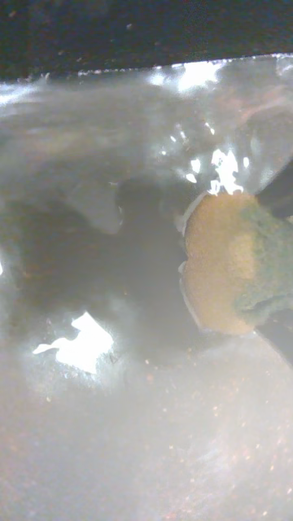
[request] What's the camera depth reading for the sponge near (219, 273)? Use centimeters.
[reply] approx. 7.8cm
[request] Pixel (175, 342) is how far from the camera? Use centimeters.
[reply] approx. 8.7cm
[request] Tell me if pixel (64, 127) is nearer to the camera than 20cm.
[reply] yes
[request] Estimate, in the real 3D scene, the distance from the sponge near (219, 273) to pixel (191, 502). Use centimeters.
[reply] approx. 7.8cm
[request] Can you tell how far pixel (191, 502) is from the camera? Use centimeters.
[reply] approx. 8.7cm
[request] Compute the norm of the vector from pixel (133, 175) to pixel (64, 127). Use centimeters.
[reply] approx. 2.4cm
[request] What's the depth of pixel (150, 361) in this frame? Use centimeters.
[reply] approx. 8.4cm
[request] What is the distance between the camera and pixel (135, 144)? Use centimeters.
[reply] approx. 8.3cm
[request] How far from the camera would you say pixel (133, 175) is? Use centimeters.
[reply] approx. 8.3cm
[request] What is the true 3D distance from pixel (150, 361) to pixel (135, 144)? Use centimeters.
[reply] approx. 6.9cm
